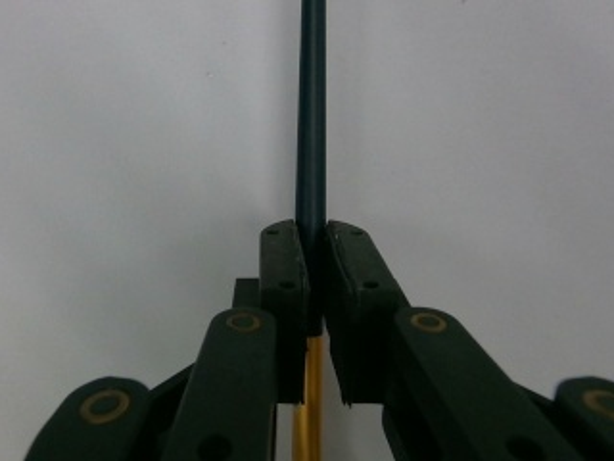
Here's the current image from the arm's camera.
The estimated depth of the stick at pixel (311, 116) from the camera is 87 mm.
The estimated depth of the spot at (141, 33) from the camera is 114 mm.
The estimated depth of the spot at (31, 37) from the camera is 111 mm.
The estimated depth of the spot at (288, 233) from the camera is 87 mm.
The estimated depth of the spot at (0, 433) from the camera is 110 mm.
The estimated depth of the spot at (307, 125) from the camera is 87 mm.
